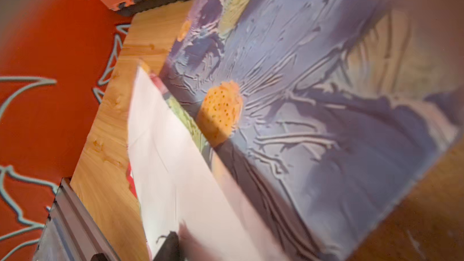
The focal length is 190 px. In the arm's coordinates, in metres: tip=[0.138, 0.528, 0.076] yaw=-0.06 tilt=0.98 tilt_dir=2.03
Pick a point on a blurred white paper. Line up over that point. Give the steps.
Blurred white paper: at (184, 186)
Where the gripper would land: (216, 240)
Error right in the picture ≈ -0.011 m
Error up in the picture ≈ 0.023 m
Picture right, in the arm's axes = (cos(yaw), sin(yaw)) = (cos(-0.06), sin(-0.06)) = (0.998, -0.060)
Picture up, in the arm's axes = (-sin(yaw), cos(yaw)) = (0.060, 0.998)
Move = error right * picture right + error up * picture up = -0.011 * (0.998, -0.060) + 0.023 * (0.060, 0.998) = (-0.010, 0.024) m
Goal = tip + move = (0.138, 0.528) + (-0.010, 0.024) = (0.128, 0.552) m
Length of the move = sqrt((-0.010)^2 + 0.024^2) = 0.026 m
Lined up to begin with (within 0.02 m)? 0.026 >= 0.02, so no
